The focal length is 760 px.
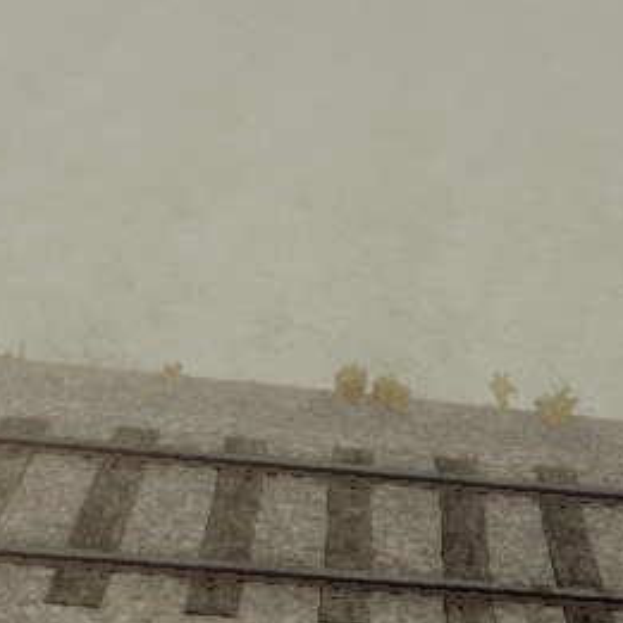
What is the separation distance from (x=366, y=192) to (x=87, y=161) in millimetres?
6705

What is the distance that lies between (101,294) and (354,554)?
7941 mm

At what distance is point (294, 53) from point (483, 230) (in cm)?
1149

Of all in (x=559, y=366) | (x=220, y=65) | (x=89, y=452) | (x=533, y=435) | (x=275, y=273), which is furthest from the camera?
(x=220, y=65)

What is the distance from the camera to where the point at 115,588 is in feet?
28.7

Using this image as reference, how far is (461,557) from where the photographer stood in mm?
9170

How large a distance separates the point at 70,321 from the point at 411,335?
244 inches

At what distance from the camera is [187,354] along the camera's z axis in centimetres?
1379

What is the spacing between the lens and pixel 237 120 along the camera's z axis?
2152cm

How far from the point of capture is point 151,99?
21934 mm

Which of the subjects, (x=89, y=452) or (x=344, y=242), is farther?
(x=344, y=242)

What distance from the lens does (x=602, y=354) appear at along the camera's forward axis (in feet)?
48.1

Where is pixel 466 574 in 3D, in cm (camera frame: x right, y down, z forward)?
(186, 304, 900)

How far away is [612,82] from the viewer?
27.7 m

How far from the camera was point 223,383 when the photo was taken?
1186 cm

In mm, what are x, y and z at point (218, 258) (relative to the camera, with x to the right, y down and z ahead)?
(-1850, -1150, 16236)

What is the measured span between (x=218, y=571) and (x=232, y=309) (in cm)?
677

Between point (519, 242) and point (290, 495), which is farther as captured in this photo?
point (519, 242)

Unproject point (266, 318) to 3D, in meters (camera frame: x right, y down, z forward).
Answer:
(-0.78, 0.08, 14.76)

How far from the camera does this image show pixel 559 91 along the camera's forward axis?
26.2m

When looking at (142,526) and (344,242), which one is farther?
(344,242)

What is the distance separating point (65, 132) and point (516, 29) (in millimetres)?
20559

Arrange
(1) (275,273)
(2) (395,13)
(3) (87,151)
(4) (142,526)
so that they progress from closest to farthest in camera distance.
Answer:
(4) (142,526), (1) (275,273), (3) (87,151), (2) (395,13)
